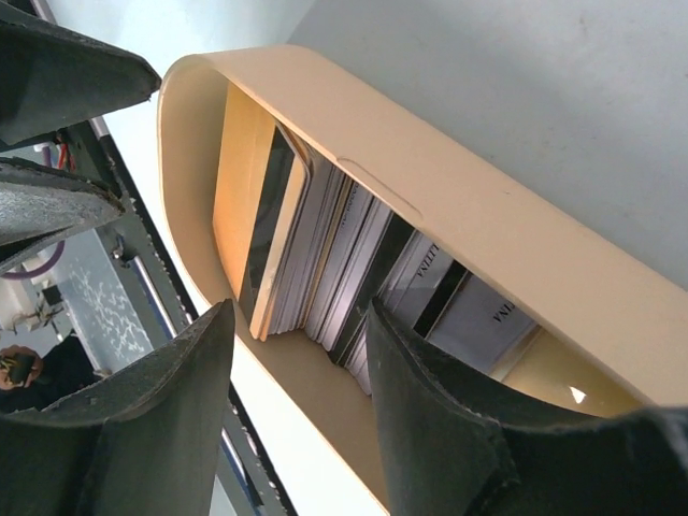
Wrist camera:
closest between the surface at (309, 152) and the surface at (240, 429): The surface at (309, 152).
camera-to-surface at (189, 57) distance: 13 cm.
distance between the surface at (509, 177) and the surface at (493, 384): 5 cm.
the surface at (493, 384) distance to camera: 9 cm.
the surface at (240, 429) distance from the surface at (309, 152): 29 cm.
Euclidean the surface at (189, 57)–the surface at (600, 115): 11 cm.
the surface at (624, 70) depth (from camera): 10 cm.
